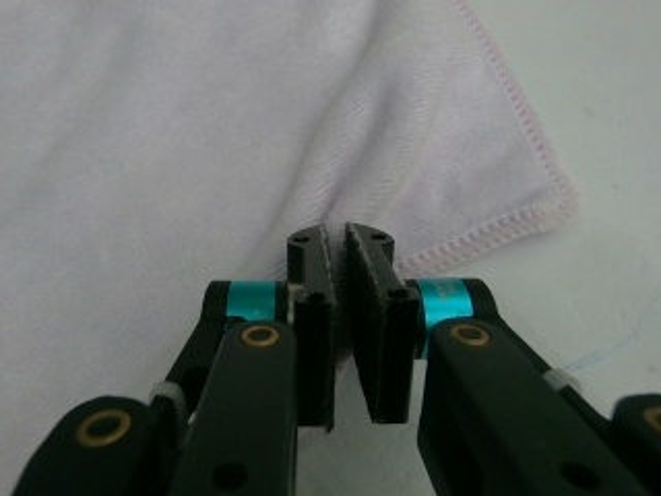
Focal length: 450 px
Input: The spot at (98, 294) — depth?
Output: 109 millimetres.
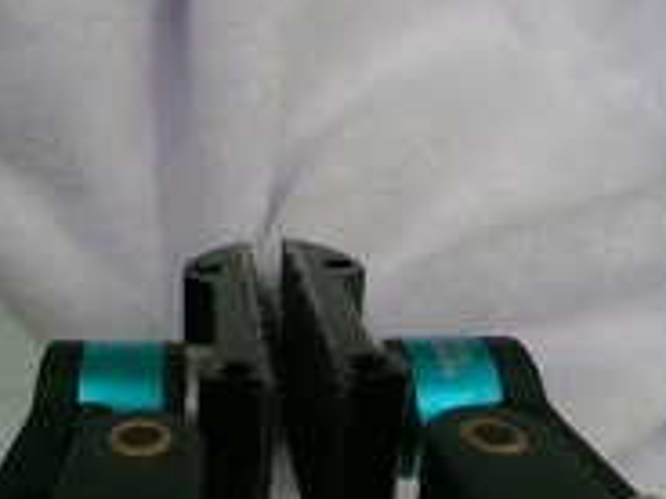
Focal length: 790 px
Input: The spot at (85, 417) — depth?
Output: 79 millimetres.
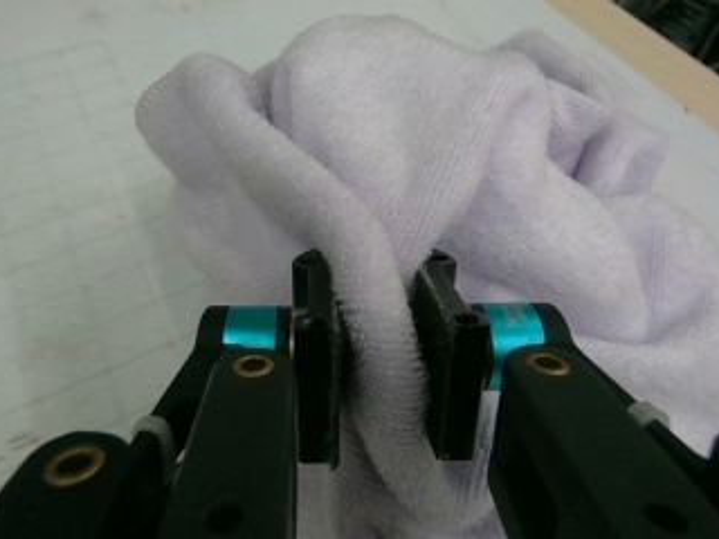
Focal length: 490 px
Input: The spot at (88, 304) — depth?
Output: 179 millimetres.
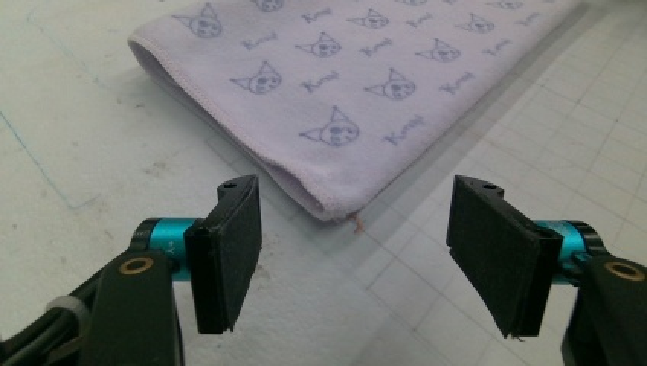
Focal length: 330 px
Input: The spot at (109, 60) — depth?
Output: 230 millimetres.
